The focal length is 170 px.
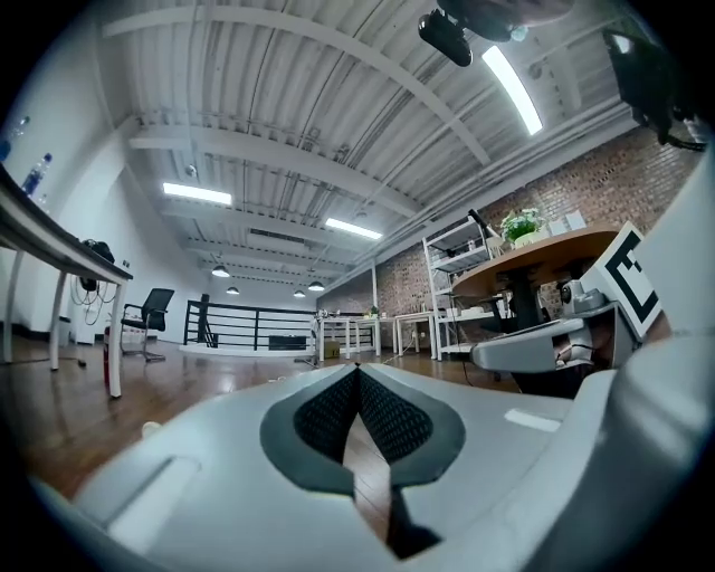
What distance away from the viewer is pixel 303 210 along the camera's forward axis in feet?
11.259

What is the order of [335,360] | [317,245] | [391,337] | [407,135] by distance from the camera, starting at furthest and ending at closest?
[317,245], [391,337], [335,360], [407,135]

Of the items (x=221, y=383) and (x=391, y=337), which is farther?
(x=391, y=337)

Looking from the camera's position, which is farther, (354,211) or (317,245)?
(317,245)

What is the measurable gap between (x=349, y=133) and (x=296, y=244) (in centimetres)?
288.7

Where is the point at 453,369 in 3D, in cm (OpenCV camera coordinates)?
(109.0, 98.3, 161.3)

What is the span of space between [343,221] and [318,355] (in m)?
2.567

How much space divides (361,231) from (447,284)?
194.8 centimetres

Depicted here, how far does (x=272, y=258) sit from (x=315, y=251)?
5.085 feet

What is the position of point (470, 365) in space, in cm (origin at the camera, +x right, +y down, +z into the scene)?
(131.6, 96.4, 159.0)

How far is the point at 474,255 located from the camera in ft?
6.975

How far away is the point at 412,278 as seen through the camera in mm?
3715

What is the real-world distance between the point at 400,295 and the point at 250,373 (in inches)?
132.12

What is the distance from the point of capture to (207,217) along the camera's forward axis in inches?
108.09

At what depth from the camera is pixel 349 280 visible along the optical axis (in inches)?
249.20

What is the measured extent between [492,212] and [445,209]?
0.879 m

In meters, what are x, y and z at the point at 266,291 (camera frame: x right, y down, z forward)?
(-3.521, 0.358, 6.167)

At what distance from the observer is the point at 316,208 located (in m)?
3.406

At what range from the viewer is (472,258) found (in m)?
2.232

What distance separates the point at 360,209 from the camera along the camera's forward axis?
3064mm

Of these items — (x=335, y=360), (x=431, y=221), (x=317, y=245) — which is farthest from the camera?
(x=317, y=245)

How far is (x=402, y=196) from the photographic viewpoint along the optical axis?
9.801ft

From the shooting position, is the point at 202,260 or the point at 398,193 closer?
the point at 398,193
